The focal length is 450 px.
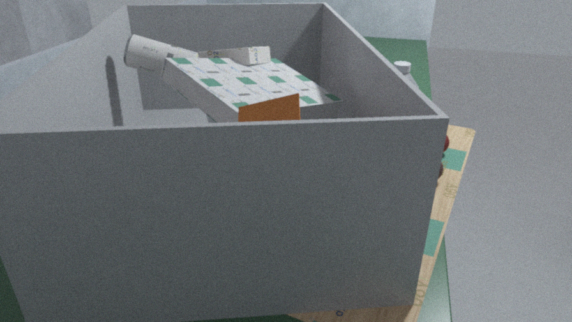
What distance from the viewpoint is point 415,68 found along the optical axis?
1265 millimetres

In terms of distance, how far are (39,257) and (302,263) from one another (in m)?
0.245

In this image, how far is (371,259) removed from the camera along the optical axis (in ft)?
1.475

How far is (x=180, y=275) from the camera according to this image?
1.428 feet

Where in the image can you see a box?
[240, 55]

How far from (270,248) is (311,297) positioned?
7.9cm

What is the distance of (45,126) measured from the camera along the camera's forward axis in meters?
0.491

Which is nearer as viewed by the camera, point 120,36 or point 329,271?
point 329,271

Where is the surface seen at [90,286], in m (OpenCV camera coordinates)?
(-0.188, 0.121, 0.431)

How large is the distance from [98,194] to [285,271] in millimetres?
191

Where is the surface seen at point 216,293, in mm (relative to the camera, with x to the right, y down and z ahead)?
(-70, 134, 451)

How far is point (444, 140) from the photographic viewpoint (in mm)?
392

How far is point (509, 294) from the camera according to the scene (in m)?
1.656

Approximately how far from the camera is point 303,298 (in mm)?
467

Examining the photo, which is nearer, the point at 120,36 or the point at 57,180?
the point at 57,180

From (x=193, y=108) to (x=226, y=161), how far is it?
24.72 inches

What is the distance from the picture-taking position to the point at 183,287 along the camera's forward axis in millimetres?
443

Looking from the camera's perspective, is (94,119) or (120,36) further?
(120,36)

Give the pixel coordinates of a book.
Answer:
[244,87]
